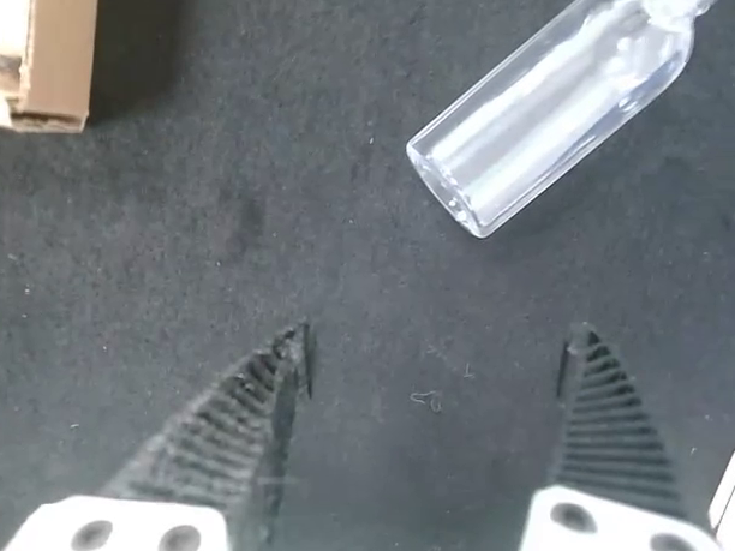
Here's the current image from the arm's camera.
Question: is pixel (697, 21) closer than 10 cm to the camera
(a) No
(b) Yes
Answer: a

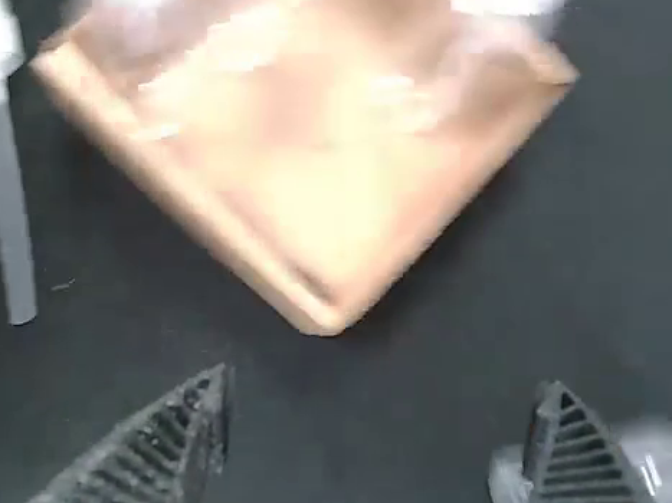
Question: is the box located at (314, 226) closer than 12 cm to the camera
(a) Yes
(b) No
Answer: b

